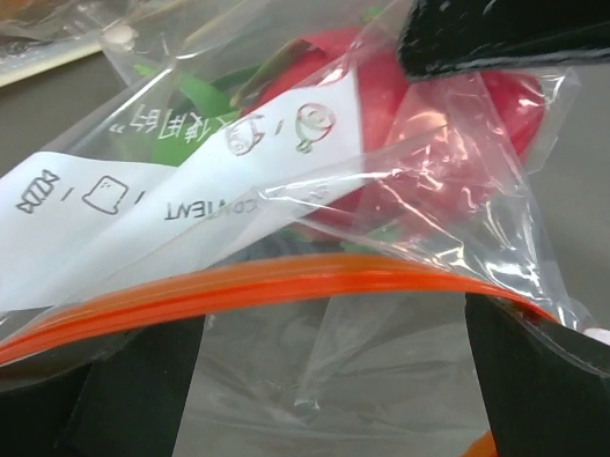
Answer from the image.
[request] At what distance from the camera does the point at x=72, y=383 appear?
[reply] 7.8 cm.
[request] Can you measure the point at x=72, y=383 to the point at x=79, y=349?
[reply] 1.6 cm.
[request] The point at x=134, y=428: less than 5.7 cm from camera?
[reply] No.
